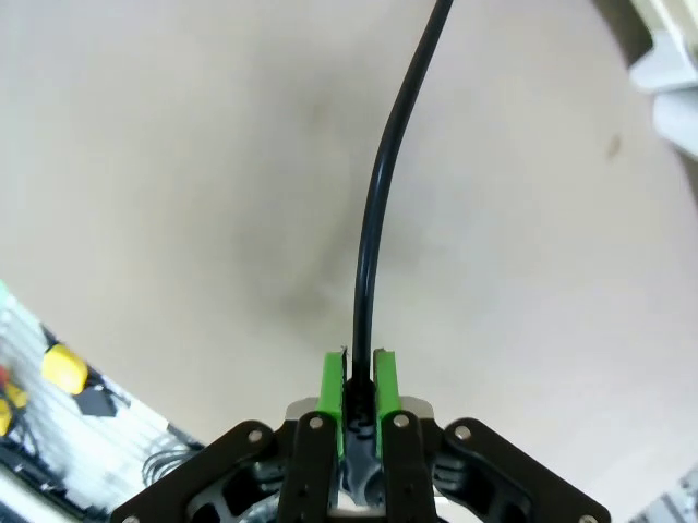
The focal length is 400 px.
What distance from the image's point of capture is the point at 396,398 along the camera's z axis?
0.382ft

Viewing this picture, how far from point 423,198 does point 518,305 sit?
0.10m

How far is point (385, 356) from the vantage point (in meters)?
0.14

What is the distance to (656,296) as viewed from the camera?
24.6cm

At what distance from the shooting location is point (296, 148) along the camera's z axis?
193 mm

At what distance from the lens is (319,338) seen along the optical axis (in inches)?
9.40

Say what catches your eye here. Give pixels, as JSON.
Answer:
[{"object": "cable", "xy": [377, 196]}]

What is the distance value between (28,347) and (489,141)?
0.57m

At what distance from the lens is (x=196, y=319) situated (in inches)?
9.01

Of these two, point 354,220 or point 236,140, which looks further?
point 354,220

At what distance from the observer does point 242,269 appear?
0.22 meters

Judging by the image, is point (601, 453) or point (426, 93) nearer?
point (426, 93)

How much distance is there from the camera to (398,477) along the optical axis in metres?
0.08

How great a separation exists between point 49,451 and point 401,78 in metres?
0.74

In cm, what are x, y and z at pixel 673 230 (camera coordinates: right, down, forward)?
(24.3, -2.9, 22.4)

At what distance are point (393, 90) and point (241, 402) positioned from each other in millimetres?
219

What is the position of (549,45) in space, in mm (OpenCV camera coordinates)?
(110, -124, 174)

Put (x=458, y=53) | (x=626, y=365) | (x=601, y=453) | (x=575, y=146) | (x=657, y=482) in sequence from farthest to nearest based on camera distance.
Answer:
(x=657, y=482) > (x=601, y=453) > (x=626, y=365) > (x=575, y=146) > (x=458, y=53)
